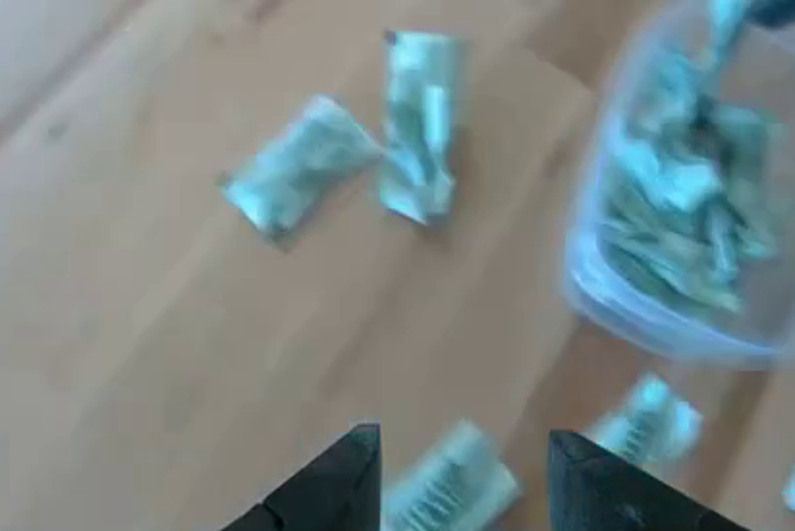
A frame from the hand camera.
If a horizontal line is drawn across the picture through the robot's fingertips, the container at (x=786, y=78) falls above it.
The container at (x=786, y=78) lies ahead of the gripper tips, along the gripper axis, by 244 mm.
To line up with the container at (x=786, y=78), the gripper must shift right.
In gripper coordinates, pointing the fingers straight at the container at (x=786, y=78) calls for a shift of 176 mm to the right and 79 mm up.
